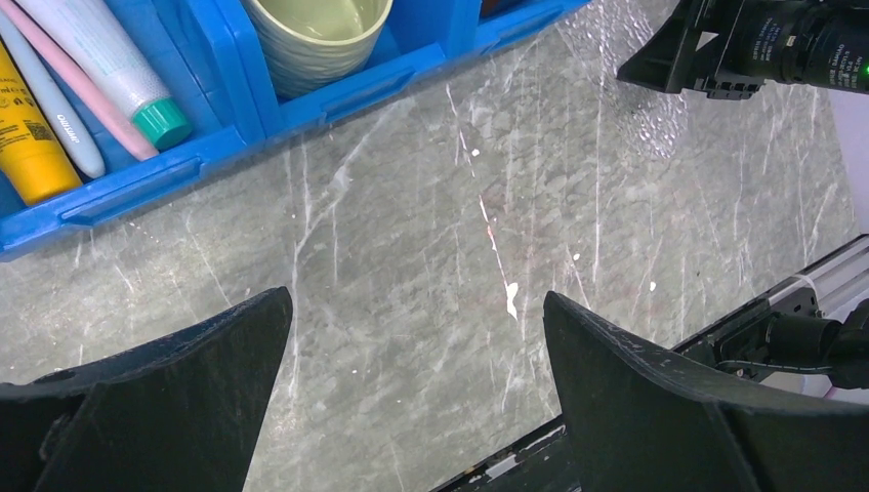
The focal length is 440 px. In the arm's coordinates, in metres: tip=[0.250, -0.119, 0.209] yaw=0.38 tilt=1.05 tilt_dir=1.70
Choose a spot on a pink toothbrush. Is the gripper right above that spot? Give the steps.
Pink toothbrush: pixel (125, 132)
Spot straight below the gripper: (317, 297)
Error right in the picture ≈ -0.125 m
Error up in the picture ≈ 0.099 m
Picture right, in the arm's axes = (cos(yaw), sin(yaw)) = (cos(0.38), sin(0.38)) = (0.929, 0.371)
Picture up, in the arm's axes = (-sin(yaw), cos(yaw)) = (-0.371, 0.929)
Move = error right * picture right + error up * picture up = -0.125 * (0.929, 0.371) + 0.099 * (-0.371, 0.929) = (-0.153, 0.046) m
New position = tip + move = (0.250, -0.119) + (-0.153, 0.046) = (0.097, -0.073) m
Length of the move = sqrt((-0.153)^2 + 0.046^2) = 0.160 m
Lined up (within 0.02 m)? 0.160 >= 0.02, so no
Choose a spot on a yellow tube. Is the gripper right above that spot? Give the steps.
Yellow tube: pixel (37, 169)
Spot straight below the gripper: (317, 297)
Error right in the picture ≈ -0.160 m
Error up in the picture ≈ 0.067 m
Picture right, in the arm's axes = (cos(yaw), sin(yaw)) = (cos(0.38), sin(0.38)) = (0.929, 0.371)
Picture up, in the arm's axes = (-sin(yaw), cos(yaw)) = (-0.371, 0.929)
Move = error right * picture right + error up * picture up = -0.160 * (0.929, 0.371) + 0.067 * (-0.371, 0.929) = (-0.173, 0.003) m
New position = tip + move = (0.250, -0.119) + (-0.173, 0.003) = (0.077, -0.116) m
Length of the move = sqrt((-0.173)^2 + 0.003^2) = 0.173 m
Lined up (within 0.02 m)? 0.173 >= 0.02, so no
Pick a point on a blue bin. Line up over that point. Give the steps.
Blue bin: pixel (194, 35)
Spot straight below the gripper: (317, 297)
Error right in the picture ≈ -0.083 m
Error up in the picture ≈ 0.133 m
Picture right, in the arm's axes = (cos(yaw), sin(yaw)) = (cos(0.38), sin(0.38)) = (0.929, 0.371)
Picture up, in the arm's axes = (-sin(yaw), cos(yaw)) = (-0.371, 0.929)
Move = error right * picture right + error up * picture up = -0.083 * (0.929, 0.371) + 0.133 * (-0.371, 0.929) = (-0.126, 0.093) m
New position = tip + move = (0.250, -0.119) + (-0.126, 0.093) = (0.124, -0.026) m
Length of the move = sqrt((-0.126)^2 + 0.093^2) = 0.157 m
Already lined up (within 0.02 m)? 0.157 >= 0.02, so no
